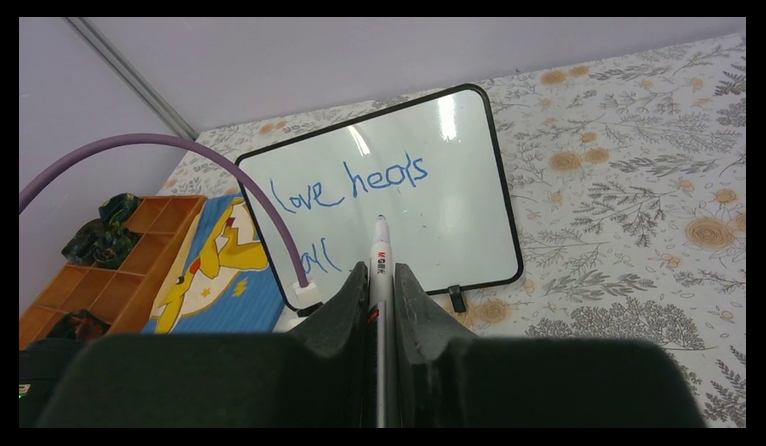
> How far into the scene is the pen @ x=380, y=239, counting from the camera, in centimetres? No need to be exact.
Roughly 17 cm
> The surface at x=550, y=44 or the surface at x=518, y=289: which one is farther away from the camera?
The surface at x=550, y=44
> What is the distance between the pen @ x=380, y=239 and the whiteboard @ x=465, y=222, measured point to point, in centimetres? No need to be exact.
Roughly 24 cm
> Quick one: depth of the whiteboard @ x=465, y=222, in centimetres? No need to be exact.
Roughly 39 cm
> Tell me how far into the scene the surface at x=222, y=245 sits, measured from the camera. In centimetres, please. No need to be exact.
Roughly 63 cm
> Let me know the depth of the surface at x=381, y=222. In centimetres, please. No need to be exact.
Roughly 19 cm
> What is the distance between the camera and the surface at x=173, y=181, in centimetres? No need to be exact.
Roughly 86 cm
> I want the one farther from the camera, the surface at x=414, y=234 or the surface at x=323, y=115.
The surface at x=323, y=115
